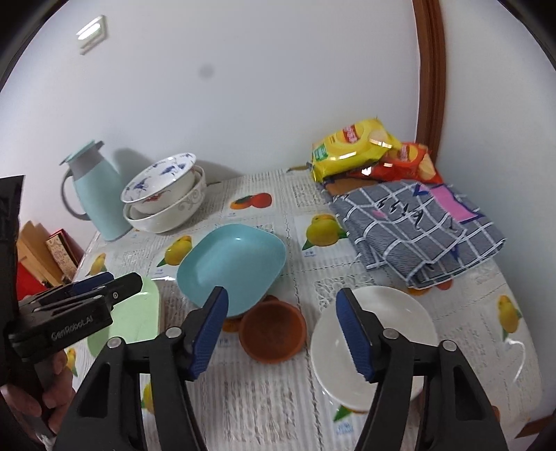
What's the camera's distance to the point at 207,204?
441 mm.

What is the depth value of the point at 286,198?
416 mm.

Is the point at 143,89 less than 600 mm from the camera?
Yes.

